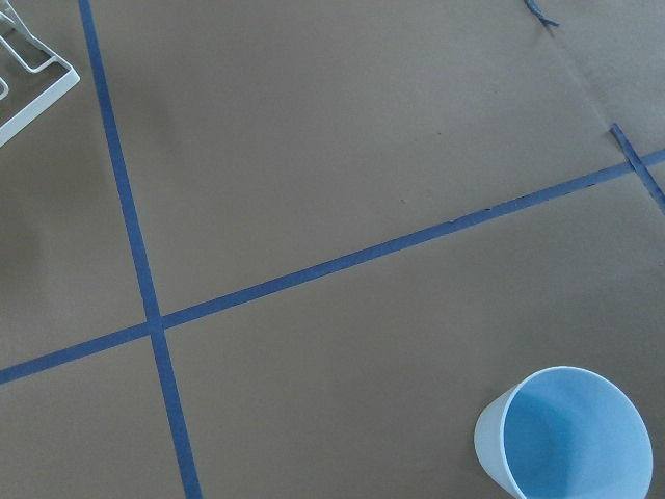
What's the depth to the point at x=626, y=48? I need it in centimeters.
The point at x=626, y=48 sits about 43.2 centimeters away.
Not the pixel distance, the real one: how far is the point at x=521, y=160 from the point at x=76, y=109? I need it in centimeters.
Approximately 36.8 centimeters.
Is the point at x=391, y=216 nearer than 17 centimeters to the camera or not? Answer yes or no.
no
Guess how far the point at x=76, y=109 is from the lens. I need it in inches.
Depth: 15.8 inches.
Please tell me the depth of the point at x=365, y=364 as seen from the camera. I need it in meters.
0.330 meters from the camera.
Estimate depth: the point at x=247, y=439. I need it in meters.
Looks like 0.313 meters.
